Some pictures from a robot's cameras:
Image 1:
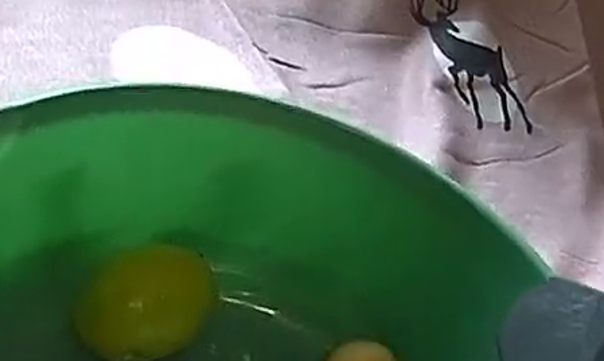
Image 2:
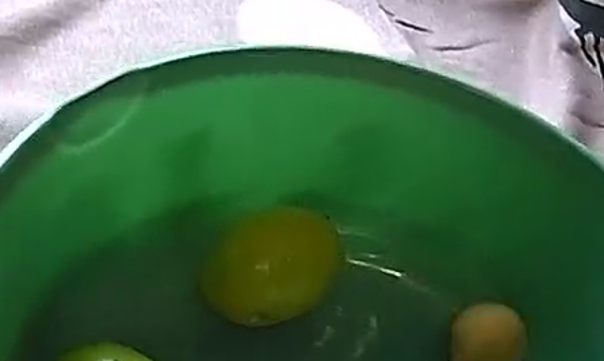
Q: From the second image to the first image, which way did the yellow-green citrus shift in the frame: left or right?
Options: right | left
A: left
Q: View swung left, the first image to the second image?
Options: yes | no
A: yes
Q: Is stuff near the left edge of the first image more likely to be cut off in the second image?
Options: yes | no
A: no
